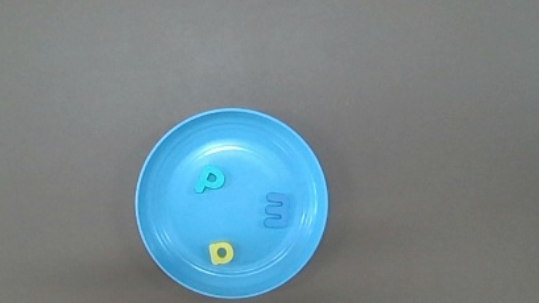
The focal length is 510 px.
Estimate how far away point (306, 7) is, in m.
0.529
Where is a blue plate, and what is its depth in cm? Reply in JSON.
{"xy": [232, 187], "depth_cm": 54.3}
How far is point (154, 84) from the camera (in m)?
0.536
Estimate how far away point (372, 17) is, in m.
0.531
